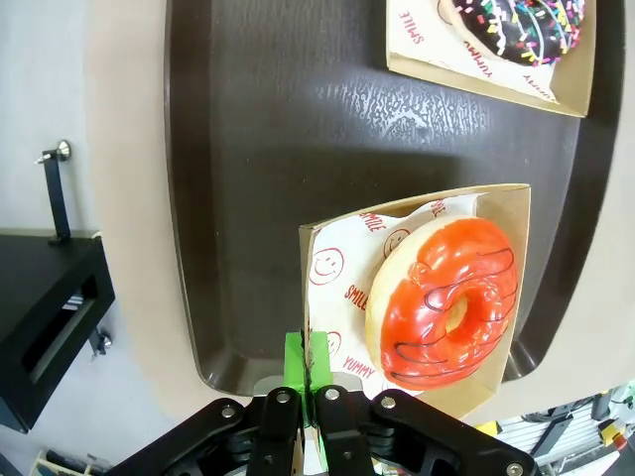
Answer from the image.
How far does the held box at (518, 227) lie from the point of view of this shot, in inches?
Close to 6.8in.

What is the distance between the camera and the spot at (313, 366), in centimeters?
Around 12.0cm.

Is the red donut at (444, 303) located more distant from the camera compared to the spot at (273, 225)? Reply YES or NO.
NO

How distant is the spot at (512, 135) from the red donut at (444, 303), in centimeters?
About 13.1cm apart.

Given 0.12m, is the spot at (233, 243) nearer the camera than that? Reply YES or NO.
NO

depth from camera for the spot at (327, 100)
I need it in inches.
Estimated at 7.6in.

